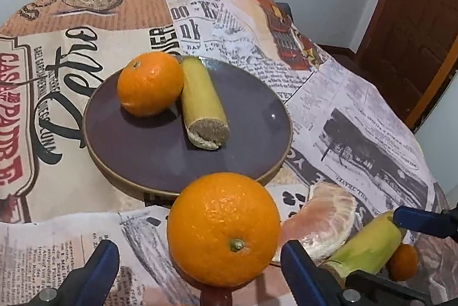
1. Pulling the dark purple plate near (149,153) toward the side edge of the photo it's closest to: right or left?
A. right B. left
B
2. If you convert top-origin pixel y to y-up coordinates using y' = height - y, which has the smaller y', the small orange near (151,82) or the large orange near (224,220)?
A. the small orange B. the large orange
B
3. Imagine looking back at the camera from the far side of the scene. Would the large orange near (224,220) be on your right or left compared to the small orange near (151,82)?
A. right B. left
B
4. To slide the small orange near (151,82) away from the centre of the photo, which side of it should I push, left or right?
A. right B. left
A
